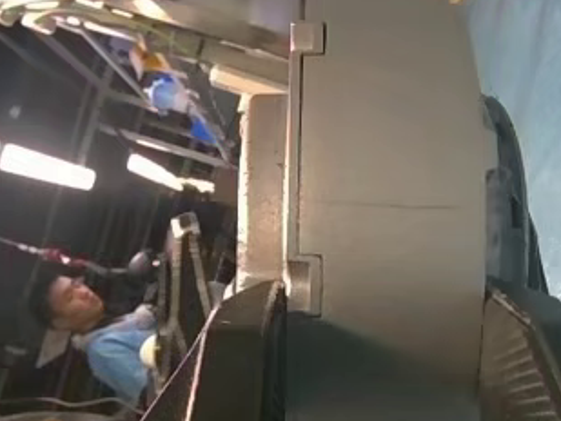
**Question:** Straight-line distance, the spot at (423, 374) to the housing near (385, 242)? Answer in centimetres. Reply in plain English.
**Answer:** Looks like 1.8 centimetres.

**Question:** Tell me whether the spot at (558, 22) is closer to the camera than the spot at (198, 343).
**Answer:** nope

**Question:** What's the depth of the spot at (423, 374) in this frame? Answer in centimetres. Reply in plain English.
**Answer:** Maybe 9.2 centimetres.

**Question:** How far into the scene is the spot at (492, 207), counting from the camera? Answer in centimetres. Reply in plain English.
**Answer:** 10.0 centimetres from the camera.

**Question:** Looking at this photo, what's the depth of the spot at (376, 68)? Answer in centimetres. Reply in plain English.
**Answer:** Estimated at 10.3 centimetres.

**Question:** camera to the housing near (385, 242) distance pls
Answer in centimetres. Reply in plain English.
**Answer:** Around 9.2 centimetres.

